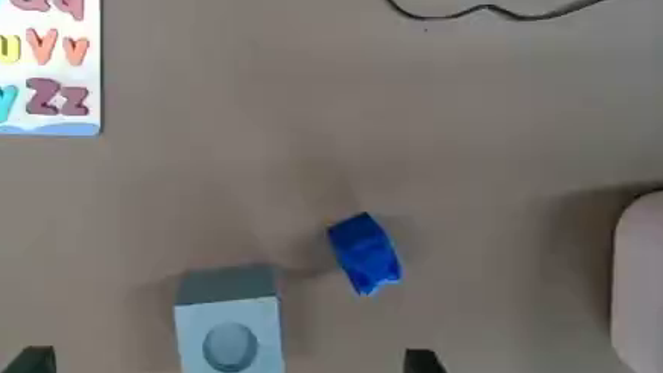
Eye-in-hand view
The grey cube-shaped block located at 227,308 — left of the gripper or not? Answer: Yes
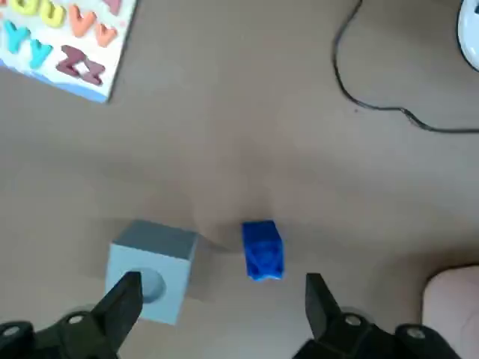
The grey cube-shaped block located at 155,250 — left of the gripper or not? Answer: Yes
